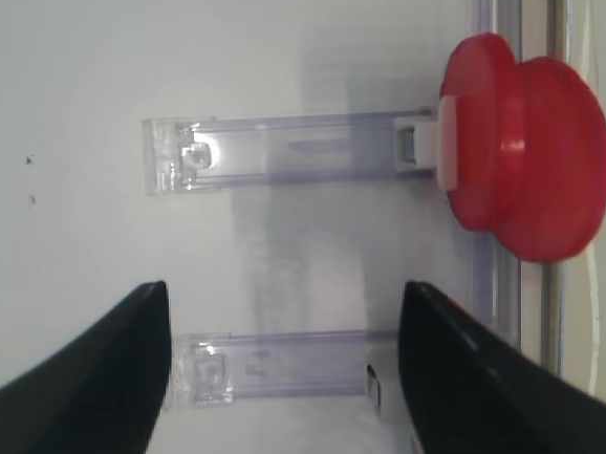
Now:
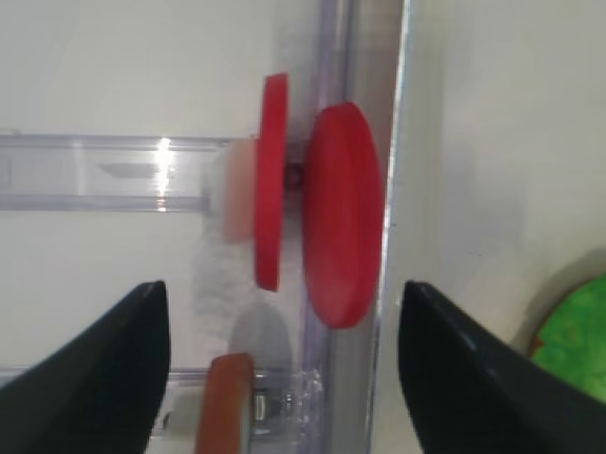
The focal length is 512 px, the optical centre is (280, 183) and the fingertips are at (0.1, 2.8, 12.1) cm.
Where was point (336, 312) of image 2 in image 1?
[563, 242]
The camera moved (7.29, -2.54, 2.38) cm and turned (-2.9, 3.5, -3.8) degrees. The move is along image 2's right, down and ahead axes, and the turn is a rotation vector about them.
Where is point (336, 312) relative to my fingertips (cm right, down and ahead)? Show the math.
Match in image 1: (563, 242)
Lens distortion: small
Without the rotation = (563, 242) rotated by (2.9, -3.5, 3.8) degrees = (519, 231)
Parallax in x = 519 − 336 = 183 px
Pixels from centre = 519 − 280 = 239 px
Depth = (focal length × move right − pixels from centre × move ahead) ÷ parallax = (512 × 7.29 − 239 × 2.38) ÷ 183 = (3732.48 − 568.82) ÷ 183 = 3163.66 ÷ 183 = 17.3 cm
Right of the camera = (x − centre x) × depth ÷ focal length = (336 − 280) × 17.3 ÷ 512 = 1.9 cm
Down from the camera = (y − centre y) × depth ÷ focal length = (312 − 183) × 17.3 ÷ 512 = 4.4 cm
Offset = (right, down, depth) − fingertips = (1.9, 4.4, 17.3) − (0.1, 2.8, 12.1) = (1.8, 1.6, 5.2) cm
Between the fingers? no
